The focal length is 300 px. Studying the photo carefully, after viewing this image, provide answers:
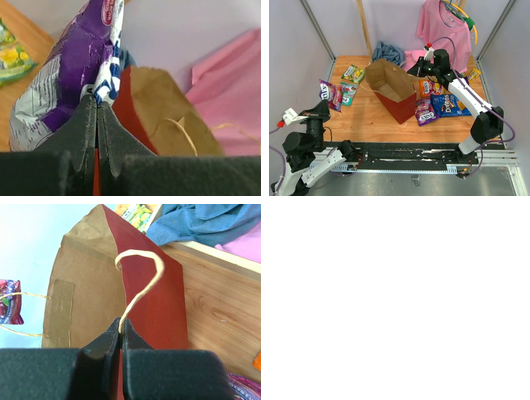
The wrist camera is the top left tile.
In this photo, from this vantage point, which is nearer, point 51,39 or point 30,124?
point 30,124

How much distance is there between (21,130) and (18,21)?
0.661 m

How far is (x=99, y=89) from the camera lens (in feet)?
0.453

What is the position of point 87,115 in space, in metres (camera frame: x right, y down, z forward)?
(-0.017, 0.007, 0.119)

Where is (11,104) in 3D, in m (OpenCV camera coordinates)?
(-0.238, 0.013, 0.575)

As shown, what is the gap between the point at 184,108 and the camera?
539 millimetres

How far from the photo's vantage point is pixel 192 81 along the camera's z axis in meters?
0.890

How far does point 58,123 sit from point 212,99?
77.0 cm

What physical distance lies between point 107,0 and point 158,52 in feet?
2.278

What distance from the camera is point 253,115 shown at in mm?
796

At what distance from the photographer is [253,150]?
757 millimetres

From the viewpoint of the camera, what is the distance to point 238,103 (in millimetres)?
819

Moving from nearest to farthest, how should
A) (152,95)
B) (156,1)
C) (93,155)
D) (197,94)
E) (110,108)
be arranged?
1. (93,155)
2. (110,108)
3. (152,95)
4. (156,1)
5. (197,94)

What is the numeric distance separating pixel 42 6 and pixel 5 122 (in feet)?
1.172

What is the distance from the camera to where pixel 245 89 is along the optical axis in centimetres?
80.5

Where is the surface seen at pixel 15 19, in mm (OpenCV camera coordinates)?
(-296, -202, 724)

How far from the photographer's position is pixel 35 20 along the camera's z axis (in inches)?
30.53

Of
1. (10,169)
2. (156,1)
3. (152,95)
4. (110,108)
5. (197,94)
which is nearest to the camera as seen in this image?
(10,169)

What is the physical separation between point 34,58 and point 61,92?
0.599 metres

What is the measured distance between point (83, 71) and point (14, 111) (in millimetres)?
43

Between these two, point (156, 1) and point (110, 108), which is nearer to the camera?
point (110, 108)

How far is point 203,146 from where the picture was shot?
0.545 meters

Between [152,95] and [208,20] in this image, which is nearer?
[152,95]
